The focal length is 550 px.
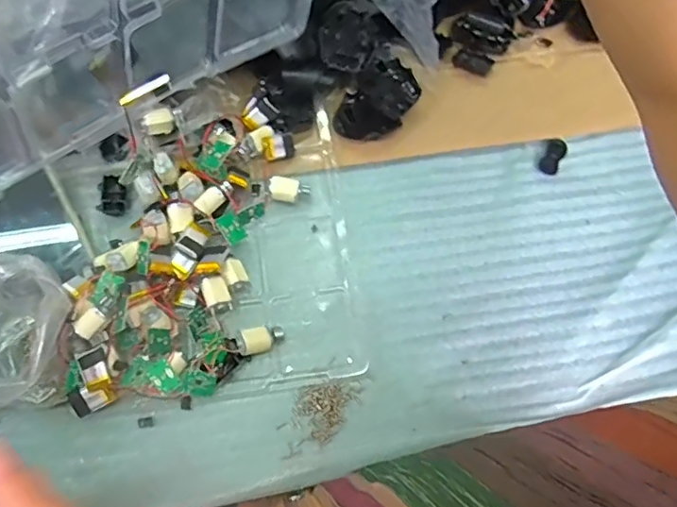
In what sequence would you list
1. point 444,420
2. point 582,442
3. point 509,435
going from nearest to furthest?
point 582,442, point 509,435, point 444,420

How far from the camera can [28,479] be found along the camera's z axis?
24.8cm

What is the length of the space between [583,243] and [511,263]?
6.9 centimetres

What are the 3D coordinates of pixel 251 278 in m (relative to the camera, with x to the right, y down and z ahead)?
(-0.075, 0.022, 0.474)

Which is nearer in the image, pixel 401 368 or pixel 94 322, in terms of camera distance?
pixel 94 322

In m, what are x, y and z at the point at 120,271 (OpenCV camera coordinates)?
(-0.173, 0.014, 0.429)

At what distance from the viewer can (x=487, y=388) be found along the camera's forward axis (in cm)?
45.2

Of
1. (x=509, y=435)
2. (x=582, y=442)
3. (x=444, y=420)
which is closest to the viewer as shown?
(x=582, y=442)

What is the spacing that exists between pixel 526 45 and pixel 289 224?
306 mm

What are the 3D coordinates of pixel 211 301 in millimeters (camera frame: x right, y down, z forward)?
(-102, 39, 439)

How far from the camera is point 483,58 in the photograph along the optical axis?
0.564 meters

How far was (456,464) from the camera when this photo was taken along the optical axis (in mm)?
263

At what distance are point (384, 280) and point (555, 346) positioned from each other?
152 millimetres

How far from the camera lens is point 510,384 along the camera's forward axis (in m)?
0.456

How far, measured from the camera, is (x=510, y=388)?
454mm

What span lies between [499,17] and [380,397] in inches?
15.42

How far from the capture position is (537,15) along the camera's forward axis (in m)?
0.574

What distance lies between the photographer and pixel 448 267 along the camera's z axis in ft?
1.605

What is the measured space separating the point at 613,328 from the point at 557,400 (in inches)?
3.14

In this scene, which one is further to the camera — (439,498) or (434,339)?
(434,339)

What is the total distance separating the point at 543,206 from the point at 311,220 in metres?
0.210

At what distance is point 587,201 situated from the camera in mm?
517

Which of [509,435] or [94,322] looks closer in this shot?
[509,435]
